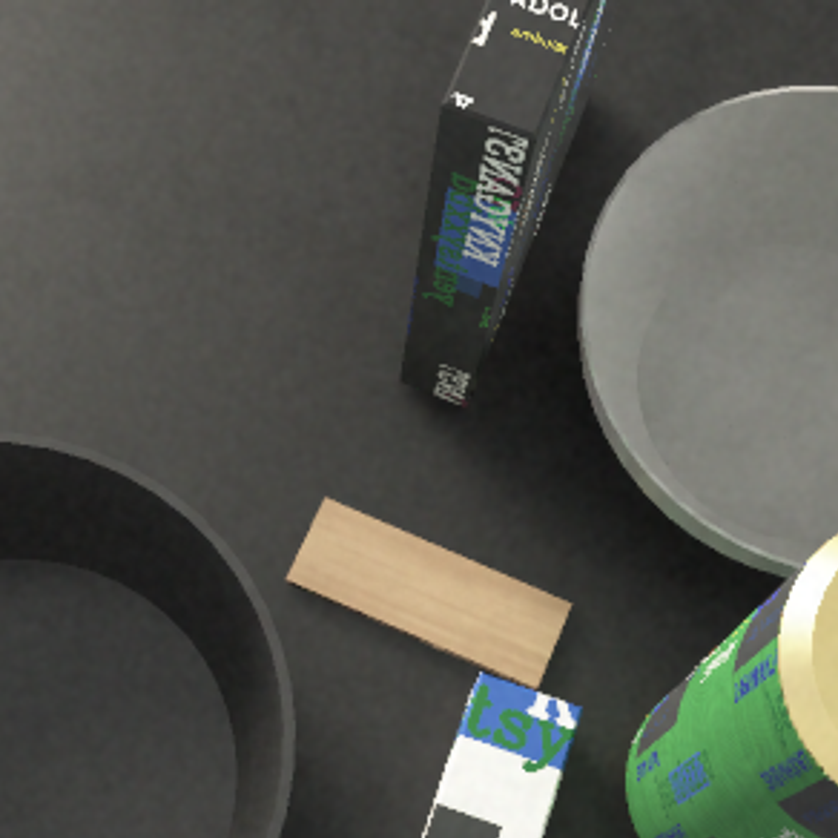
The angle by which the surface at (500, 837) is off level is 0°.
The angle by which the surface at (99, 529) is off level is 72°.
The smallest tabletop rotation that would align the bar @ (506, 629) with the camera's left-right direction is 23°.
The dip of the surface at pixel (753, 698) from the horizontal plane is 90°.
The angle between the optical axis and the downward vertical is 22°.
